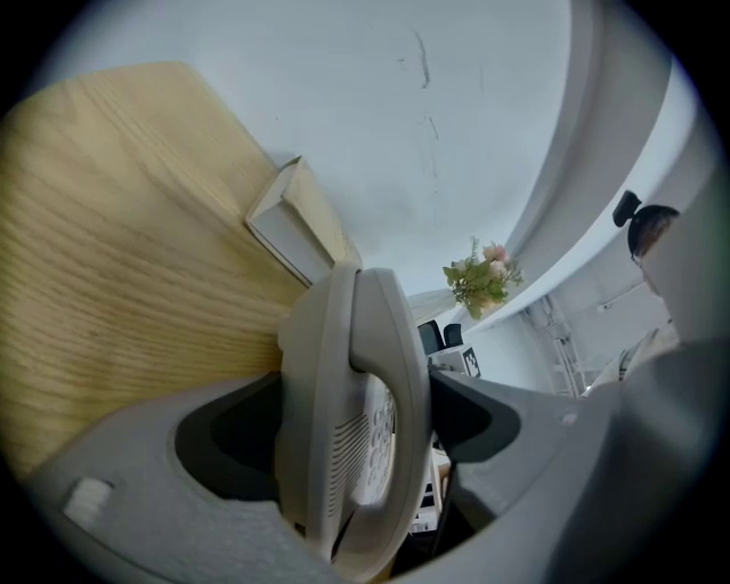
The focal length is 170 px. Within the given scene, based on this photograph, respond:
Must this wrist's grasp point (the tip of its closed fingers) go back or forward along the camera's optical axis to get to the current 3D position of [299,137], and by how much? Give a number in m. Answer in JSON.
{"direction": "forward", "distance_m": 0.075}

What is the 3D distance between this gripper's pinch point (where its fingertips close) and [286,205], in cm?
13.9

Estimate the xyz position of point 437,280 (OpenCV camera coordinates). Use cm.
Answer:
(32.9, -4.6, 73.4)

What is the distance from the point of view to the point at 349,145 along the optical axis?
21.4 centimetres

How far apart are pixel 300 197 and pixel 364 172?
0.577 ft

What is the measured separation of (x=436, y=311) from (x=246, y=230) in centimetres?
37.4

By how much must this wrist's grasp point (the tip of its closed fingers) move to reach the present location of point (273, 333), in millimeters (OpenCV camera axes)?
(-84, -17, 22)

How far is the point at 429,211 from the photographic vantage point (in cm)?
37.3

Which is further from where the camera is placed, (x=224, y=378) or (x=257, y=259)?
(x=257, y=259)

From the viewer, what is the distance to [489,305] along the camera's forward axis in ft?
1.101

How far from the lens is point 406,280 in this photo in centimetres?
66.1

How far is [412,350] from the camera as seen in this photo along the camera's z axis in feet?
0.216

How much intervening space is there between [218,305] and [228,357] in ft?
0.110

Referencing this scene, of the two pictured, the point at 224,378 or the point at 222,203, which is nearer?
the point at 224,378

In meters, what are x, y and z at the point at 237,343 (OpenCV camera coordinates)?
(-0.083, 0.036, 0.097)

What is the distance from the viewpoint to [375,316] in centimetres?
7.5

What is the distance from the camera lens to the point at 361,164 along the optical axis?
24.7 centimetres

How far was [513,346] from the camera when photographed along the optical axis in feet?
8.546

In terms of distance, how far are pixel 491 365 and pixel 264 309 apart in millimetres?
3786

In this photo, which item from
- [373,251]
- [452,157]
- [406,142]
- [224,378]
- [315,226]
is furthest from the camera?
[373,251]

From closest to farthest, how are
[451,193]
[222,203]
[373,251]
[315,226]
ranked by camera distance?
[222,203]
[315,226]
[451,193]
[373,251]

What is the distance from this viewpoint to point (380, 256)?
19.00 inches

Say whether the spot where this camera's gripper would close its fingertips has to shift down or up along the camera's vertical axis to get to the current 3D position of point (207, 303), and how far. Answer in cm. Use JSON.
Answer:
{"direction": "up", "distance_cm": 4.5}

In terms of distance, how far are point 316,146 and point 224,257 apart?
0.214 m

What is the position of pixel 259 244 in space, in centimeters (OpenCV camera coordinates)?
(-9.7, -4.2, 14.3)

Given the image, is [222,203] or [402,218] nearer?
[222,203]

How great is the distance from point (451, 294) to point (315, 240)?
33.4cm
